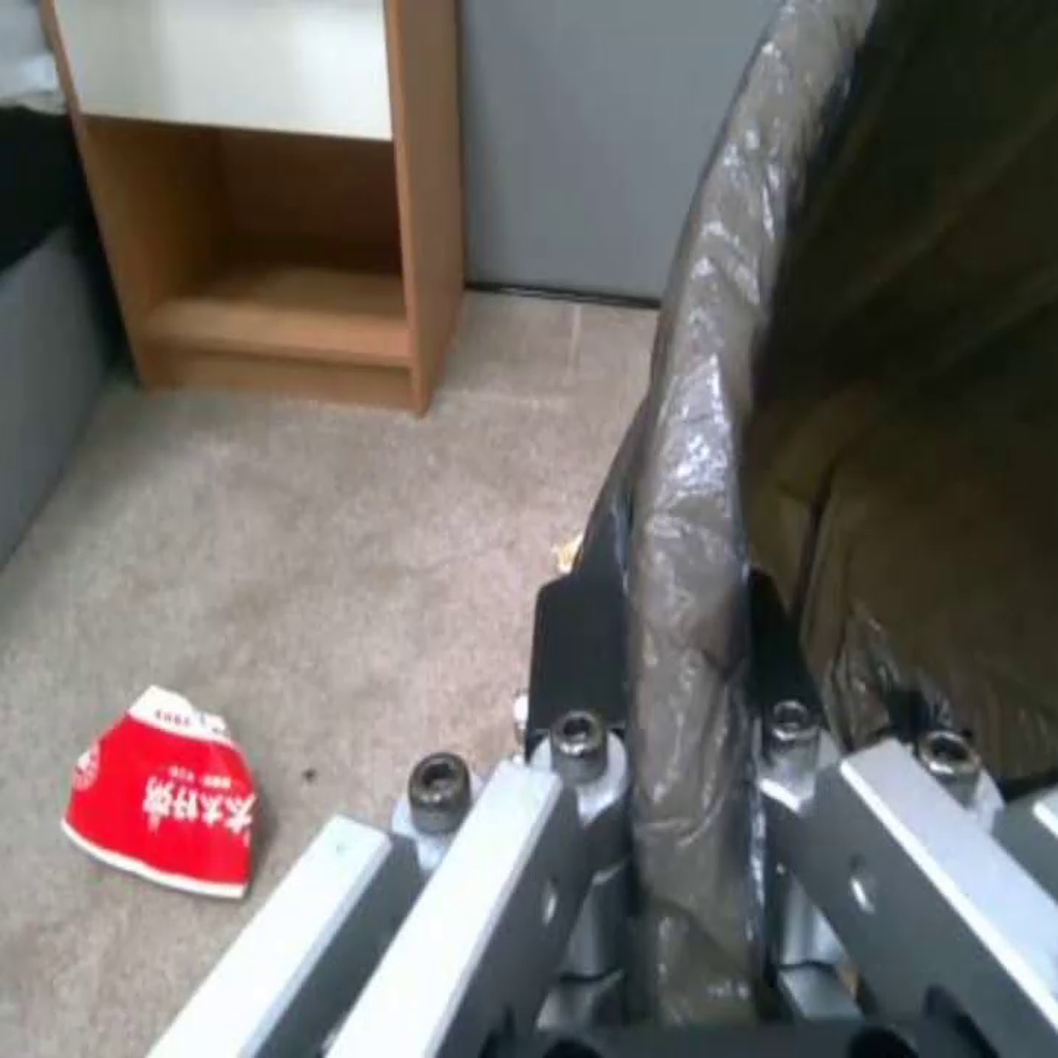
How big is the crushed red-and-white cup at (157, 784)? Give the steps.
Actual size ≈ 15.1 cm
Opposite edges: (78, 758), (252, 816)
Apparent size = sqrt((252 - 78)^2 + (816 - 758)^2) = 183 px
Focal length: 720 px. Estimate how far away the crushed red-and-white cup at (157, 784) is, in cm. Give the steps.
Depth = focal length * actual size / apparent size = 720 * 15.1 / 183 = 59.4 cm
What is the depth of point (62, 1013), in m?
0.504
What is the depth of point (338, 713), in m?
0.675
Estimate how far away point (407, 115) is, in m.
0.816
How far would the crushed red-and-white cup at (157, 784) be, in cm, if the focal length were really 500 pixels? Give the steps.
Depth = focal length * actual size / apparent size = 500 * 15.1 / 183 = 41.3 cm
